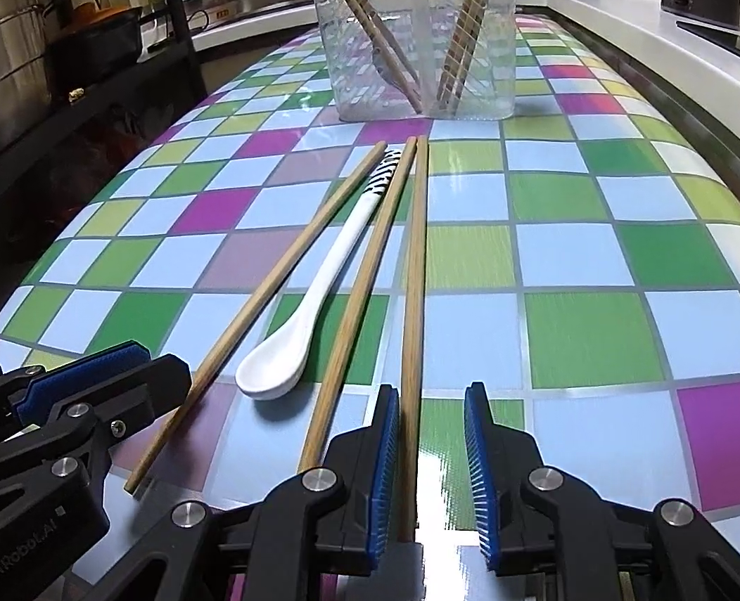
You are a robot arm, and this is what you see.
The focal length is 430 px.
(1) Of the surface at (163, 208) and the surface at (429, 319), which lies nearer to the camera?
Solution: The surface at (429, 319).
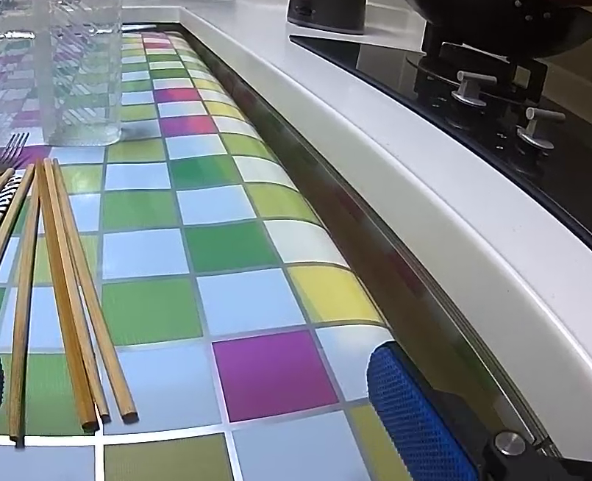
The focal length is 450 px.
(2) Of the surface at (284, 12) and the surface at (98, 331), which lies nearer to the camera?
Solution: The surface at (98, 331).
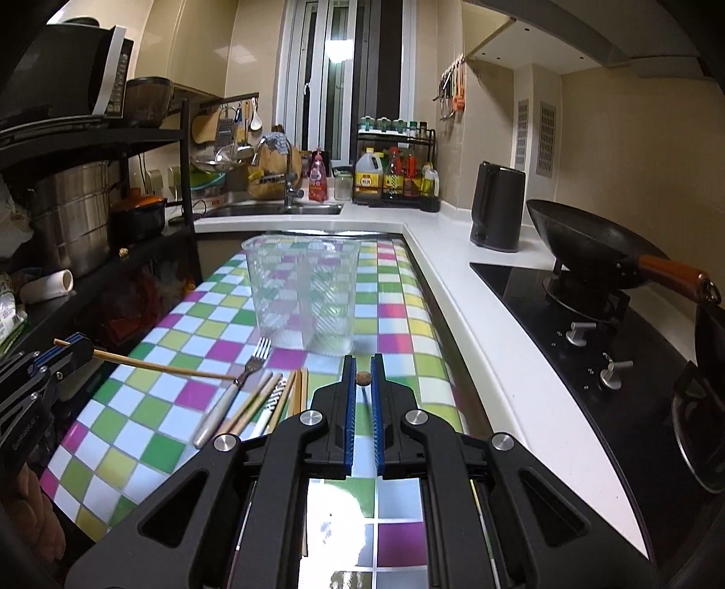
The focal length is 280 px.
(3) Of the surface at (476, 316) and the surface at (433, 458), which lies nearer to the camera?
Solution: The surface at (433, 458).
